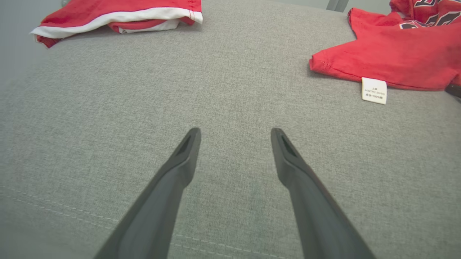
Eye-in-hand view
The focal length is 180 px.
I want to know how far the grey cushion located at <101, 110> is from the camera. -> Its depth is about 163 mm.
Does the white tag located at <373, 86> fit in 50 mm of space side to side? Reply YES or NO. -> YES
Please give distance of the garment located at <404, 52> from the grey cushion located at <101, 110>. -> approx 339 mm
